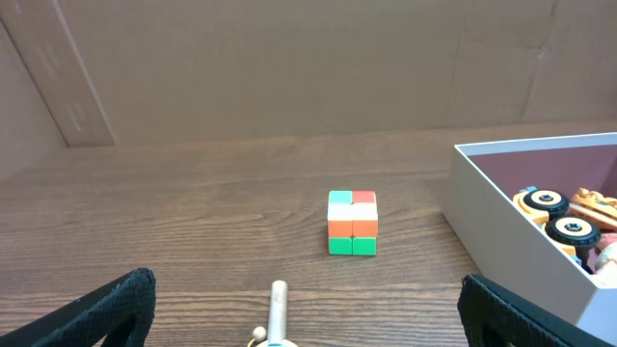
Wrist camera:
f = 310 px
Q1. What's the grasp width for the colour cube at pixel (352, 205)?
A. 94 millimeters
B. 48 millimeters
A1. B.

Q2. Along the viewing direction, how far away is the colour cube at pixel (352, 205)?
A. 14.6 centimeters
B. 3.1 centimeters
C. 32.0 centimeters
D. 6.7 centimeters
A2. C.

